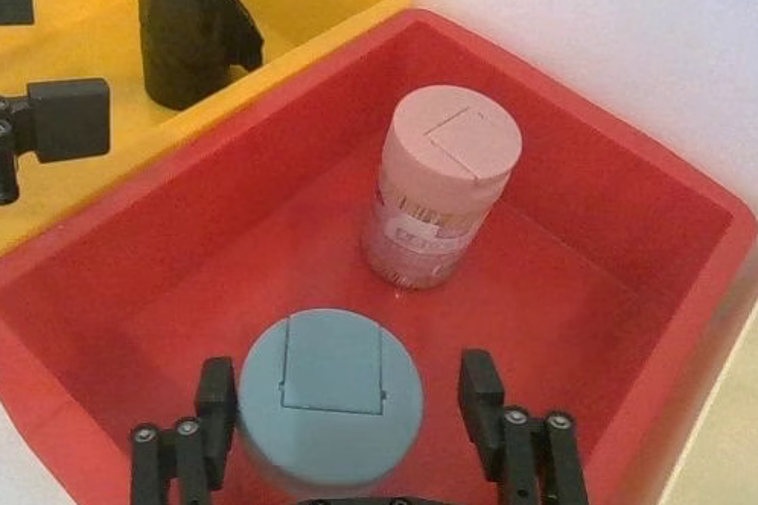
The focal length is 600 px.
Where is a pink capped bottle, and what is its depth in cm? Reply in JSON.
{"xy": [439, 184], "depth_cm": 21.5}
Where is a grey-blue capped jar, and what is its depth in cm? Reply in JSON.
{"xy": [329, 399], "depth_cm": 15.6}
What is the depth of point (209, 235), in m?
0.256
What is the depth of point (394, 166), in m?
0.224
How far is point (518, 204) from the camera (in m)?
0.305
